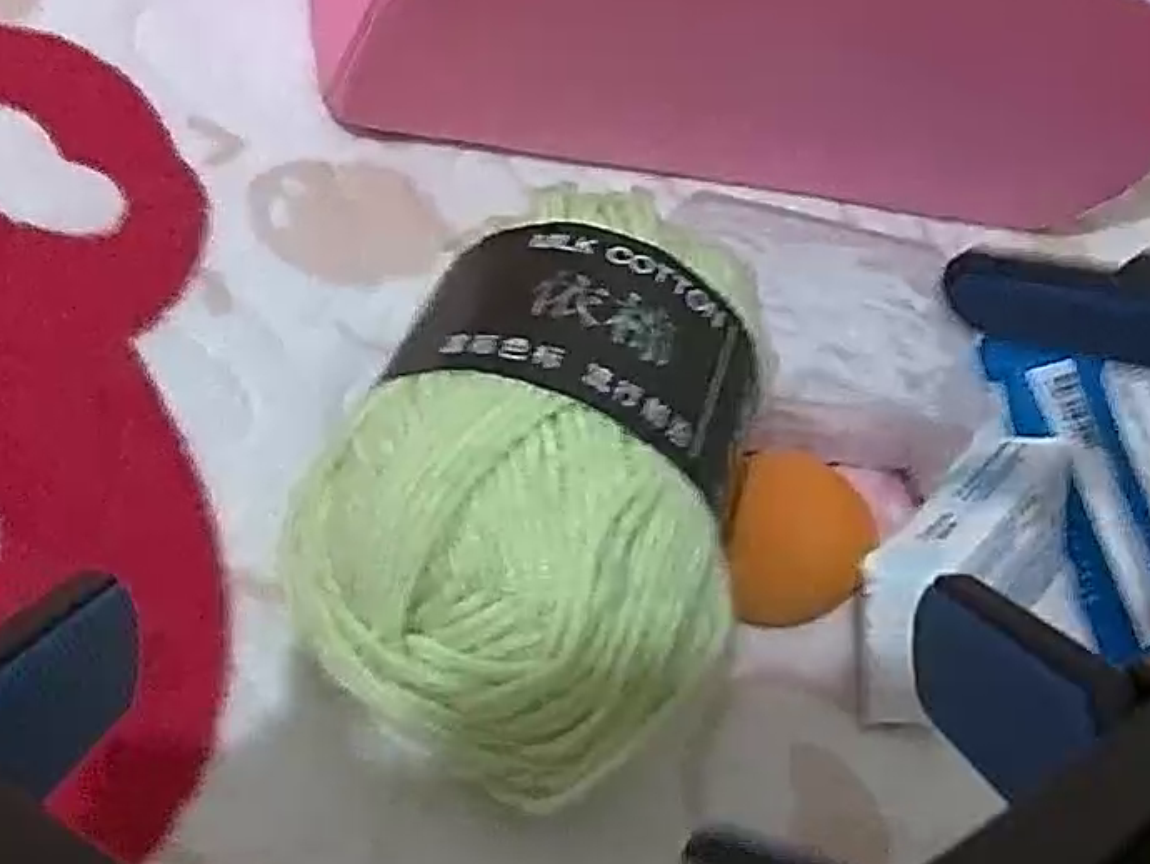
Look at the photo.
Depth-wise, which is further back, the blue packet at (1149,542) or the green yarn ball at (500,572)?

the blue packet

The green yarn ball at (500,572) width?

around 74 millimetres

